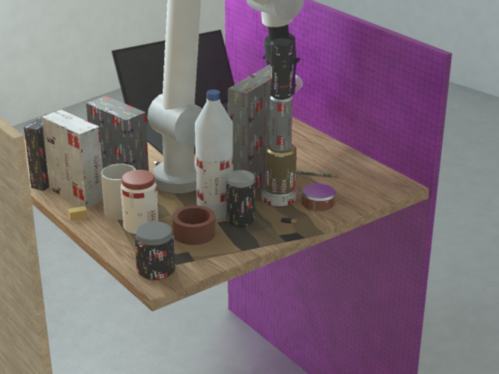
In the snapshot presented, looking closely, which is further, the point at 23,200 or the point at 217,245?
the point at 217,245

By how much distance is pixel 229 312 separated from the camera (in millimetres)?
3487

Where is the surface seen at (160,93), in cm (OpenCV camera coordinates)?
(-26.0, -27.4, 280.8)

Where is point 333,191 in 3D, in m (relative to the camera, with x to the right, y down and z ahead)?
(0.206, 0.011, 2.367)

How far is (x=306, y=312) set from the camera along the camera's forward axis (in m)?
3.08

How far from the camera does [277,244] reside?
2216 mm

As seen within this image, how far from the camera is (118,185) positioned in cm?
226.8

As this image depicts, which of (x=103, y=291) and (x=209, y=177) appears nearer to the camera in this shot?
(x=209, y=177)

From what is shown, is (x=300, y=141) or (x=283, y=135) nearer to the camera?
(x=283, y=135)

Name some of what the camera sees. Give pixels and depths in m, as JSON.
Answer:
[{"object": "can", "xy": [281, 170], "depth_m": 2.320}]

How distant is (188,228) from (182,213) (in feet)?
0.25

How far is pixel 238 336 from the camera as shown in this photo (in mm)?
3361

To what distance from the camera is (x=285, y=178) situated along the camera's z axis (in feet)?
7.65

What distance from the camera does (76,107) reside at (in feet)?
16.75

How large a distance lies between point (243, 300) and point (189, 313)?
223mm

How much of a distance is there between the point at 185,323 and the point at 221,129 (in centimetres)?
137.3

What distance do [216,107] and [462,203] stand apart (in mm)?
2242

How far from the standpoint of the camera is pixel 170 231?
206.3 cm
